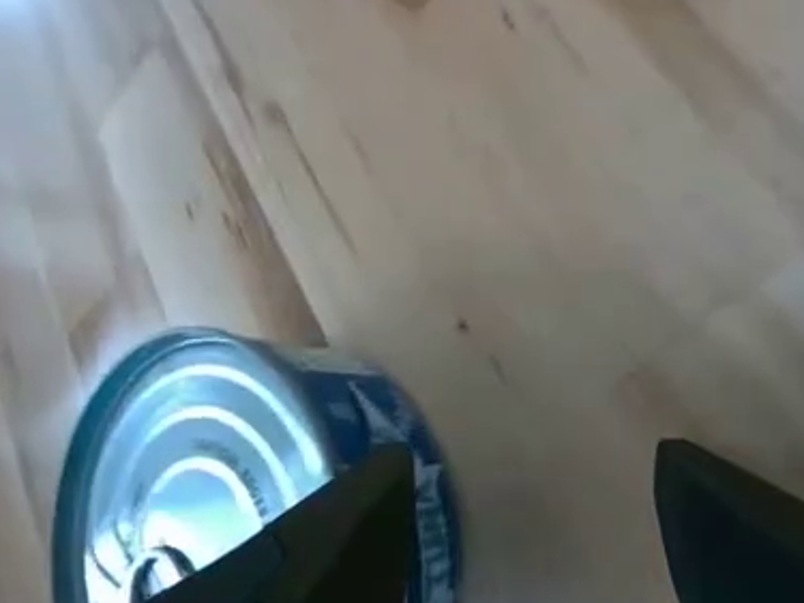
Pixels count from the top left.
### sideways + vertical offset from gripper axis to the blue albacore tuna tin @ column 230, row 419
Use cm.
5.4 cm to the left / 0.3 cm up

